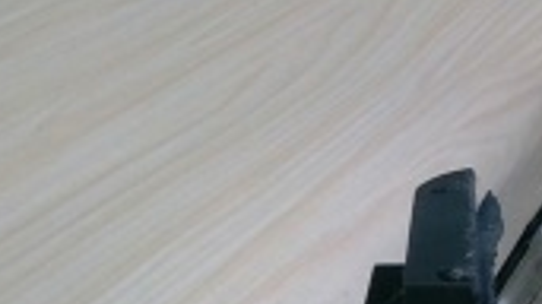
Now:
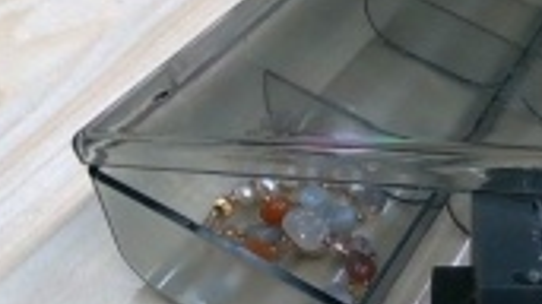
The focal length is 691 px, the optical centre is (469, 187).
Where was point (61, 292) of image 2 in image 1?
out of view
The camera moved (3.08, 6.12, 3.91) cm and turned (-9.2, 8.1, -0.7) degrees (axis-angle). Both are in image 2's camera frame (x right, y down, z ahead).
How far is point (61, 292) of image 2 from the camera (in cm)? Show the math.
Match in image 1: out of view, so can't triangulate
Depth ≈ 17.1 cm
